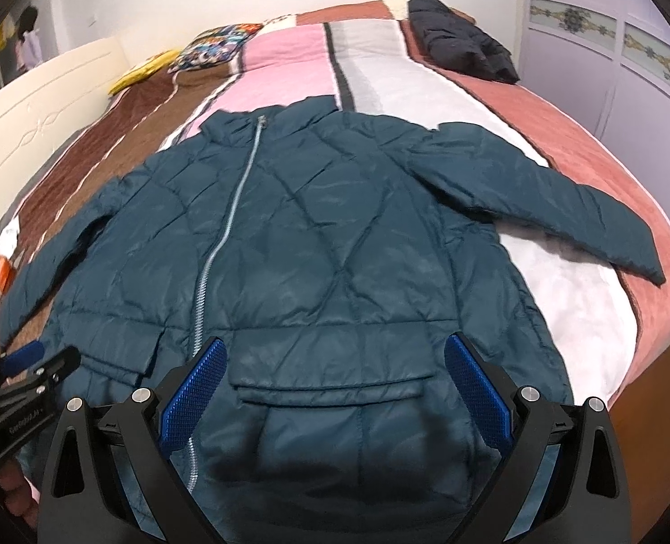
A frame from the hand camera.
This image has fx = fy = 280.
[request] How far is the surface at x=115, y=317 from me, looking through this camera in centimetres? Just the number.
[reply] 18.8
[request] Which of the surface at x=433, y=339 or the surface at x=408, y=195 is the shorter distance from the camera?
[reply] surface at x=433, y=339
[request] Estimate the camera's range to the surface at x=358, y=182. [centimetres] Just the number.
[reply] 27.3
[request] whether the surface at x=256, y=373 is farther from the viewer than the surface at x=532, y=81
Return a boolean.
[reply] false
